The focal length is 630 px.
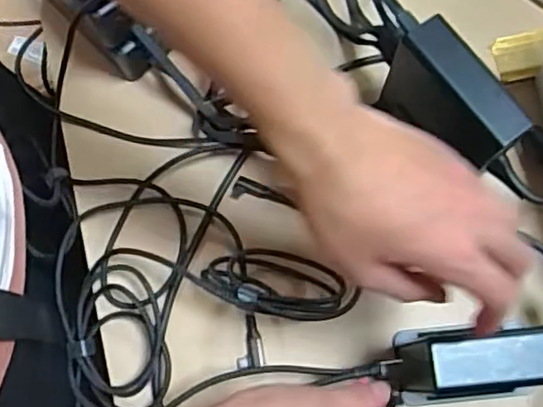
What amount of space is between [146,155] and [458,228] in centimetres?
31.4

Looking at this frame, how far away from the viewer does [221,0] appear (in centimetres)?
25.2

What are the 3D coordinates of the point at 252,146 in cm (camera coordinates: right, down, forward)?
(-1.5, -4.7, 51.6)

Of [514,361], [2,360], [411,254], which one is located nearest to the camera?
[411,254]

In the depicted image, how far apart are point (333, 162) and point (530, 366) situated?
20.3 centimetres

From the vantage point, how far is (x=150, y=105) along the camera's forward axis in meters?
0.553

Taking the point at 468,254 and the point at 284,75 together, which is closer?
the point at 284,75

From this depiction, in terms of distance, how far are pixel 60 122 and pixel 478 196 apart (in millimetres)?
374

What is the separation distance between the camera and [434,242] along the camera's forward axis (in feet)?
0.980

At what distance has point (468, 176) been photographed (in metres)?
0.325

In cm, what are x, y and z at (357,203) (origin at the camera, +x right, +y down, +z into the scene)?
(4.0, 0.0, 29.7)

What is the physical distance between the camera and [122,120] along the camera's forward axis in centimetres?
54.9

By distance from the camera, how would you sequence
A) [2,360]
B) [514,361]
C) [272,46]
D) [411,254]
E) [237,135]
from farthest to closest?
1. [237,135]
2. [2,360]
3. [514,361]
4. [411,254]
5. [272,46]

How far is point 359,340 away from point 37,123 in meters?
0.331

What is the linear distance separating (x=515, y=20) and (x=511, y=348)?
340 mm

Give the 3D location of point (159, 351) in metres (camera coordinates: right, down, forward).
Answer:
(-0.084, 0.111, 0.478)

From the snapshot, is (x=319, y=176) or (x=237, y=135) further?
(x=237, y=135)

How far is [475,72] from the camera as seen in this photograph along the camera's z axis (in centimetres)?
43.7

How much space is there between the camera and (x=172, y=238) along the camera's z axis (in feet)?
1.750

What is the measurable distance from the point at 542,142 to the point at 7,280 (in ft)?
1.372

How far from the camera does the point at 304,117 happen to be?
27.6 centimetres

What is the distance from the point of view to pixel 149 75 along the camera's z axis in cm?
56.3
